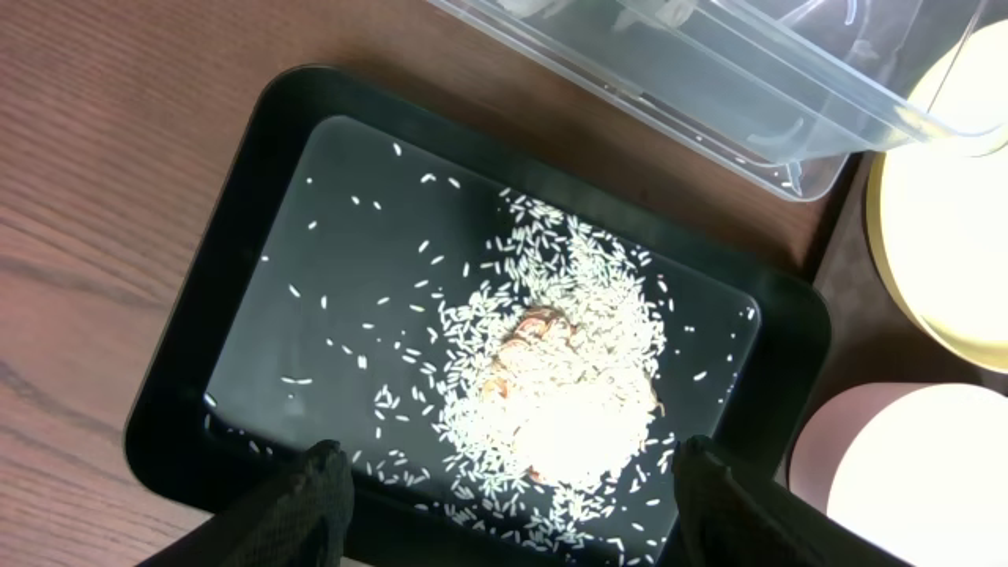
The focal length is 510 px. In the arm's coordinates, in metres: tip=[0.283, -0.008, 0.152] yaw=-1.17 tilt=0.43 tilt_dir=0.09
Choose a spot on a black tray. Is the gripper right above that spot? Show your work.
Black tray: at (326, 126)
Where the gripper would land: (460, 338)
Offset right in the image ≈ -0.063 m
Offset up in the image ≈ 0.100 m
Image right, in the arm's axes = (cos(yaw), sin(yaw)) = (cos(-1.17), sin(-1.17)) = (0.390, -0.921)
Image up, in the arm's axes = (-sin(yaw), cos(yaw)) = (0.921, 0.390)
Move = offset right × image right + offset up × image up = -0.063 × (0.390, -0.921) + 0.100 × (0.921, 0.390) = (0.068, 0.097) m
Goal = tip + move = (0.283, -0.008) + (0.068, 0.097) = (0.351, 0.089) m
Distance to move = √(0.068² + 0.097²) = 0.118 m
Lined up (within 0.02 m)? 0.118 ≥ 0.02, so no
